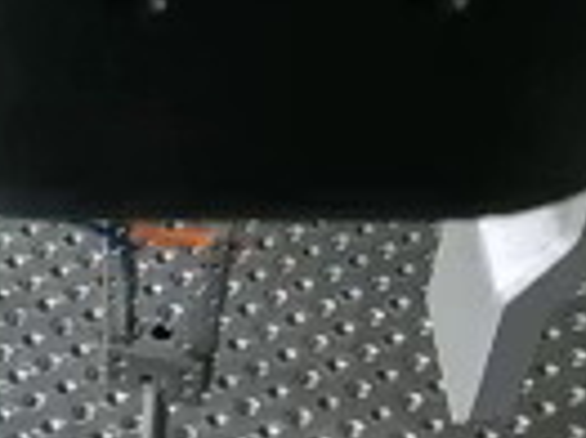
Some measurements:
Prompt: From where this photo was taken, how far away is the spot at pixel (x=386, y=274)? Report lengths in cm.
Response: Around 58 cm

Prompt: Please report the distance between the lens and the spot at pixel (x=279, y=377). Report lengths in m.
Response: Around 0.54 m

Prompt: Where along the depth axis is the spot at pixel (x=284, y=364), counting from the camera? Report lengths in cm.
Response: Around 54 cm

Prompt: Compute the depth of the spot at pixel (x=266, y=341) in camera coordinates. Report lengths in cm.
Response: Around 55 cm

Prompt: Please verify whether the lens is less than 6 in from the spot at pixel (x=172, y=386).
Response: No

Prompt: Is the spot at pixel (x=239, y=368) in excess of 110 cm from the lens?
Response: No

